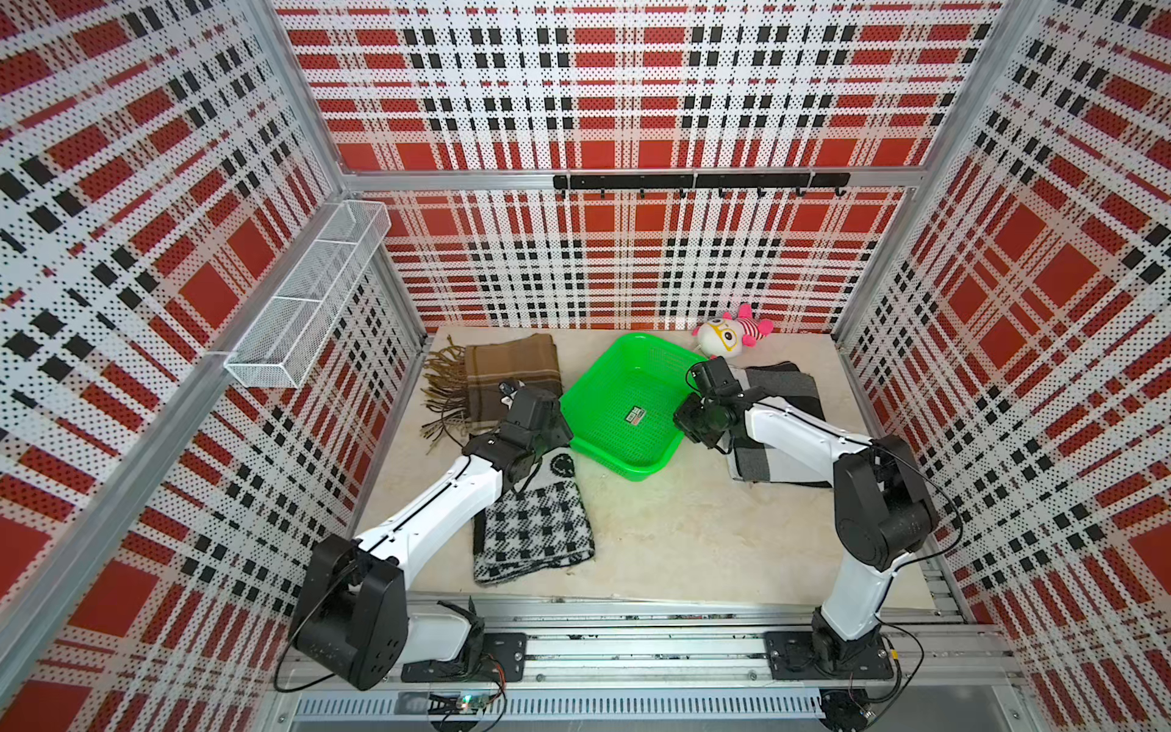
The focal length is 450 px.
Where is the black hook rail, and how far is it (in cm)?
(641, 182), 89.4 cm
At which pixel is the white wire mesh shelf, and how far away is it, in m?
(277, 350), 0.695 m
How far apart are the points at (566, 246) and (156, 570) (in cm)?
88.8
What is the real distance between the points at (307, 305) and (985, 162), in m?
1.217
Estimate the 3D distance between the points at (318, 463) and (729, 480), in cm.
82.9
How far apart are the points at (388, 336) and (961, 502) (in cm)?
132.2
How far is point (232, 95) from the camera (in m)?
0.672
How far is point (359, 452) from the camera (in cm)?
99.8
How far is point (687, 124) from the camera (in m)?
0.851
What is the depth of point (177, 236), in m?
0.585
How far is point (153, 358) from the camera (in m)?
0.553
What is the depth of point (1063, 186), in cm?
65.9
